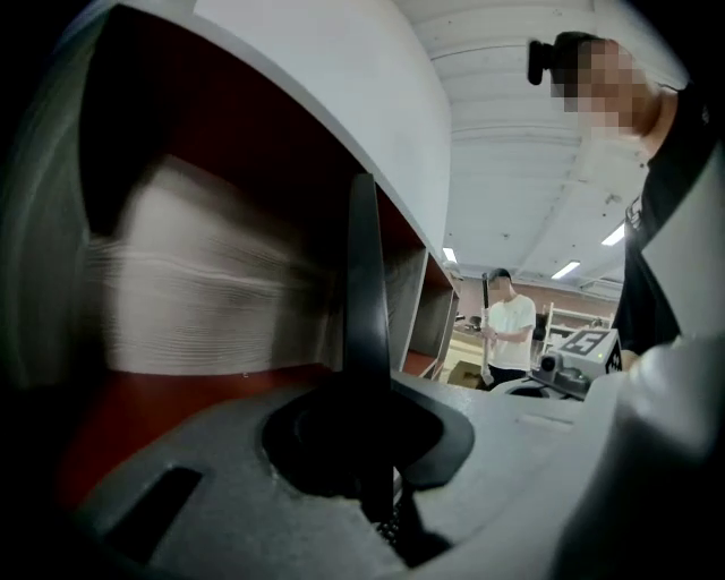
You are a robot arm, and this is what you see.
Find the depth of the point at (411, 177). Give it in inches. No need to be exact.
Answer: 17 inches
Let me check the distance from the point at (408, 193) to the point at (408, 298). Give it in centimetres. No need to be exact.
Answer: 36 centimetres
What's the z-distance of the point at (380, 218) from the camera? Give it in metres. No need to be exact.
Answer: 0.16 metres
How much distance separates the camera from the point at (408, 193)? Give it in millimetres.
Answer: 428 millimetres
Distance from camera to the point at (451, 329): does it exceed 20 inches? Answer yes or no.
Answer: Yes
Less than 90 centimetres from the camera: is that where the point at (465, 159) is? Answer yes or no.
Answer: No
